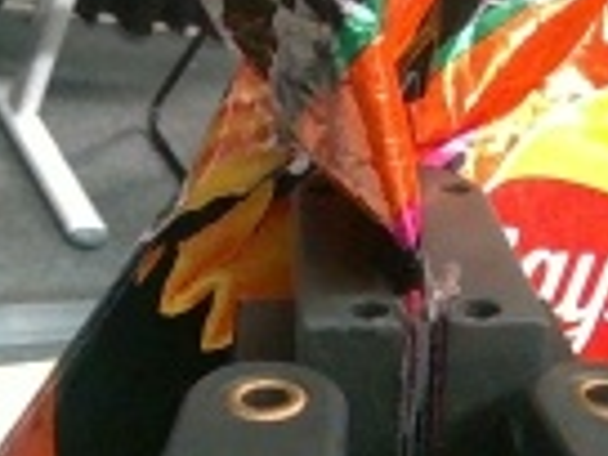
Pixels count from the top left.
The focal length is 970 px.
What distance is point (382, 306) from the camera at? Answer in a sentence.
The camera is 0.085 m from point (382, 306).
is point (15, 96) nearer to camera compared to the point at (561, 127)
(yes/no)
no
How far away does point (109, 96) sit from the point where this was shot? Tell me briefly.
Close to 2.086 m.
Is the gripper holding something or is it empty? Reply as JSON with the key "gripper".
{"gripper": "holding something"}
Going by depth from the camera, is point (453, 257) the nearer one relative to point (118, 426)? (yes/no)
yes
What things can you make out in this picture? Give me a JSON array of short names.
["colourful shiny packaging", "dark gripper jaws", "pale metal leg", "grey floor"]
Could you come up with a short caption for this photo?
Shiny wrapper pinched in a gripper
